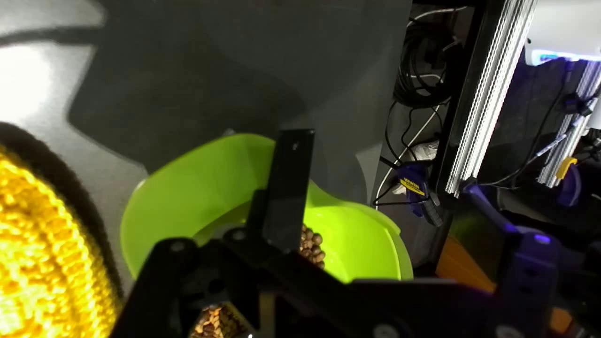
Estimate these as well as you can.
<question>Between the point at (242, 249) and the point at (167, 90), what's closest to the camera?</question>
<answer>the point at (242, 249)</answer>
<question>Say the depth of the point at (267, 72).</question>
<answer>about 223 mm</answer>
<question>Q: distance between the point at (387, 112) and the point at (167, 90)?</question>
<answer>about 175 mm</answer>
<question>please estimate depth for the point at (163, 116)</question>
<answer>about 202 mm</answer>
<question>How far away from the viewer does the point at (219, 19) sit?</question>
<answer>about 196 mm</answer>
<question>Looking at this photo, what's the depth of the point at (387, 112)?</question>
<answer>about 290 mm</answer>
